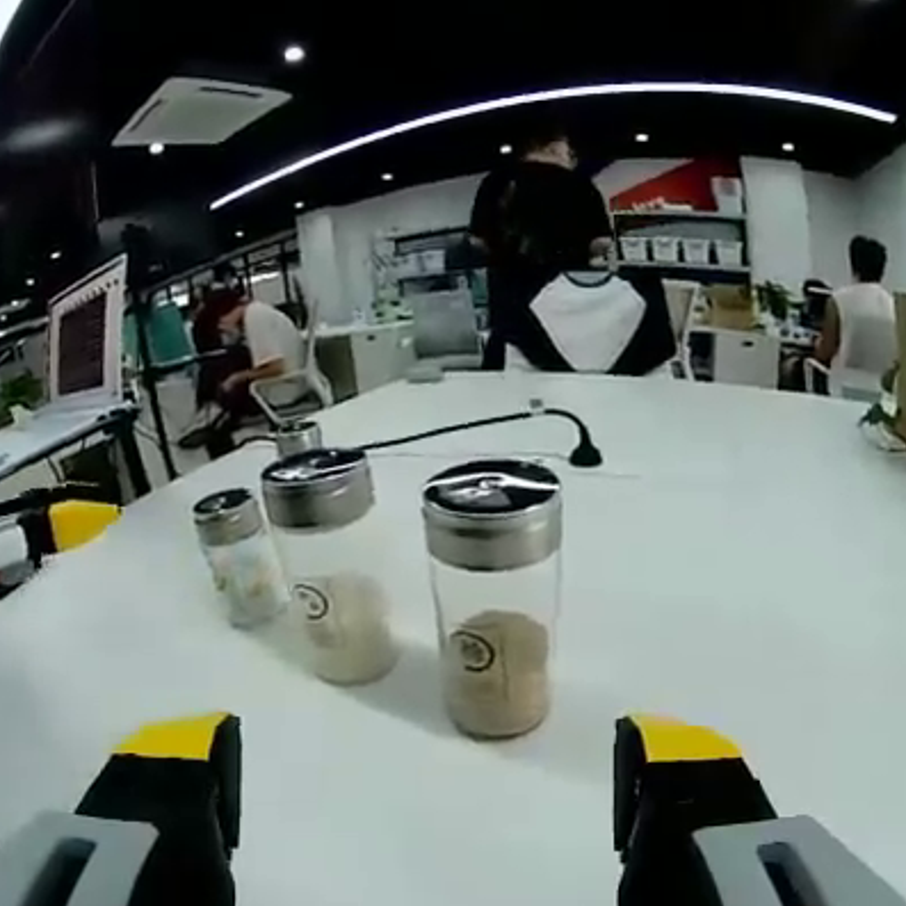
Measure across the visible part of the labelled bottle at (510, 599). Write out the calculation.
True span ≈ 4.9 cm
Endpoints: (434, 599), (557, 599)
Span in pixels = 557 − 434 = 123 px
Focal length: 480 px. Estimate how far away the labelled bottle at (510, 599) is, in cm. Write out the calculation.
Distance from the camera = focal length × true span ÷ span in pixels = 480 × 4.9 ÷ 123 = 19.1 cm
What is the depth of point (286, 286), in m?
5.66
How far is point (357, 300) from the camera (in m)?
5.82
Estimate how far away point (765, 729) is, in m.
0.18
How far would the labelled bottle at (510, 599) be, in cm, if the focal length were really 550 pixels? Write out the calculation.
Distance from the camera = focal length × true span ÷ span in pixels = 550 × 4.9 ÷ 123 = 21.9 cm
